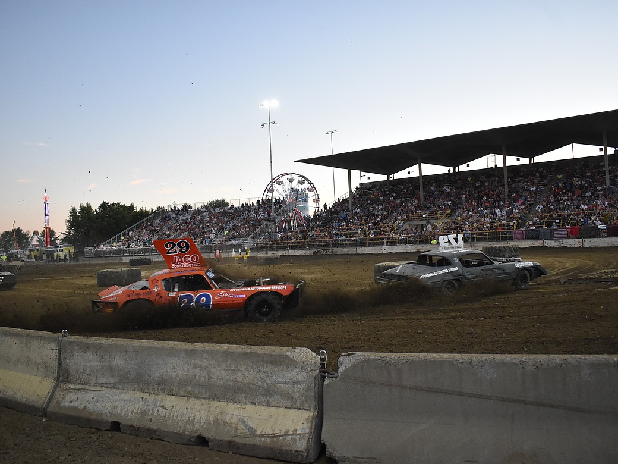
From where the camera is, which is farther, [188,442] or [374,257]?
[374,257]

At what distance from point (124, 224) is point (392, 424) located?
7636cm

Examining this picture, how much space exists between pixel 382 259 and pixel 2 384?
820 inches

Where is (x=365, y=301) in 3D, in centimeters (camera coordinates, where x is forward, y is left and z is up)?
(1071, -134, -163)

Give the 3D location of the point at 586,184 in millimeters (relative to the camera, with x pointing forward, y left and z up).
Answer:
(31772, -19706, 3347)

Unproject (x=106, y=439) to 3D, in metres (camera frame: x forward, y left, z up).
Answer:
(4.36, 1.92, -1.97)

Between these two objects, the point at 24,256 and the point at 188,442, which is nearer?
the point at 188,442

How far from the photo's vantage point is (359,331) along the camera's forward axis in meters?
8.01

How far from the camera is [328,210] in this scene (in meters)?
45.9

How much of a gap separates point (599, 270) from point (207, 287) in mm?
12356

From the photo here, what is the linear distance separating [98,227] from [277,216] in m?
39.9

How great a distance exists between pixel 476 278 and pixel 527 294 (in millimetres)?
1211

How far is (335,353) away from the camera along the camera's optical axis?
261 inches

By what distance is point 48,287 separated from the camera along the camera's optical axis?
64.4 feet

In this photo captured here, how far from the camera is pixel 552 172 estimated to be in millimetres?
35720

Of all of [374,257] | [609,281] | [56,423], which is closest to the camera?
[56,423]

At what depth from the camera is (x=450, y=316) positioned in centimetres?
882

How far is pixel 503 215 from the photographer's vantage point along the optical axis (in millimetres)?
31372

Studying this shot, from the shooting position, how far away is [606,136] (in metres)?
32.3

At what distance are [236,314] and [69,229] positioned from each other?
79618 millimetres

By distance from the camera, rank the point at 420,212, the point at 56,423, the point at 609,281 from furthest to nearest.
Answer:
the point at 420,212
the point at 609,281
the point at 56,423

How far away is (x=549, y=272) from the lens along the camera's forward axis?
14.8 metres

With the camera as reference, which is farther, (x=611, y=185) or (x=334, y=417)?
(x=611, y=185)
